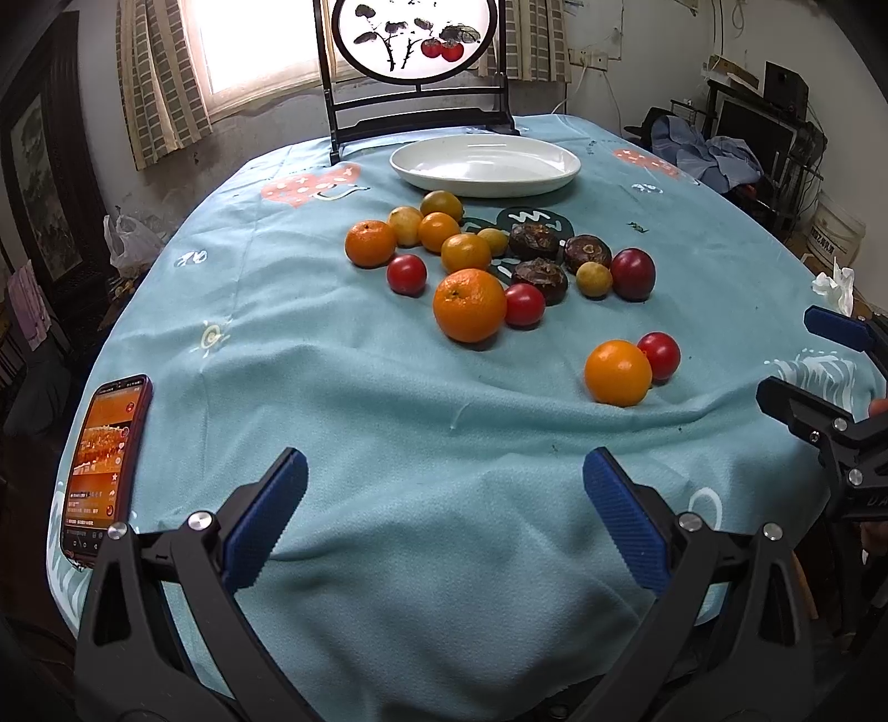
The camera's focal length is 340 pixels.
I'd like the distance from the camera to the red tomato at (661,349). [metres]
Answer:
0.175 m
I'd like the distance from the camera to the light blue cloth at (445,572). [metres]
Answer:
0.116 m
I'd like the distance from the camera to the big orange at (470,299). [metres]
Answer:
0.194 m
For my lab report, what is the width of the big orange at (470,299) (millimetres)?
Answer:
44 mm
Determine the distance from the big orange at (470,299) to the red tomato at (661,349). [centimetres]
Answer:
12.0 cm
